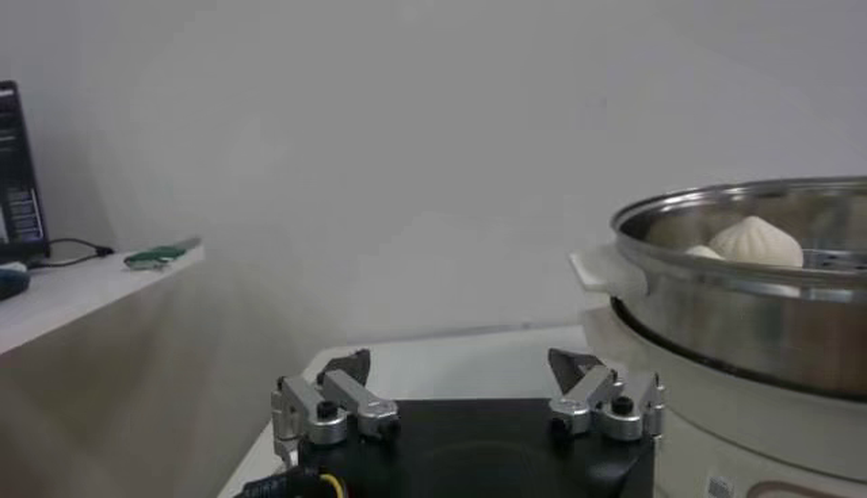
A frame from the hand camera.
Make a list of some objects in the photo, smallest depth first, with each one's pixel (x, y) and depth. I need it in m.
- metal steamer basket: [805, 329]; 0.238 m
- white electric steamer pot: [768, 363]; 0.256 m
- white steamed bun: [752, 238]; 0.404 m
- black computer mouse: [12, 282]; 0.475 m
- green object: [157, 257]; 0.532 m

